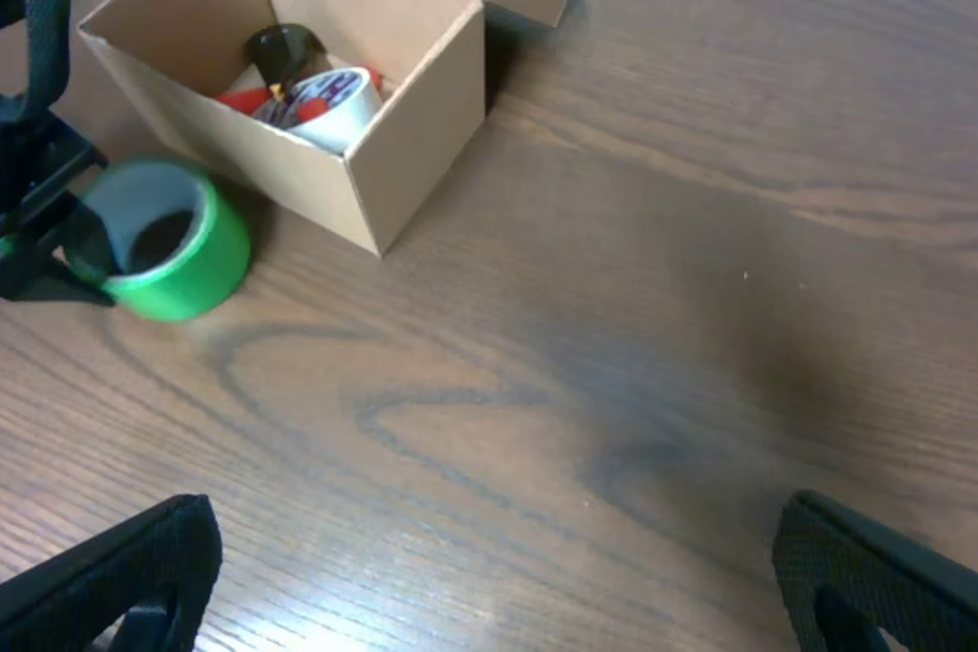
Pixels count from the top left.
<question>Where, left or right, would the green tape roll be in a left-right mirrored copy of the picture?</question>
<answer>right</answer>
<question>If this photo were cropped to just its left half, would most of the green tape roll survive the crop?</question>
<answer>yes</answer>
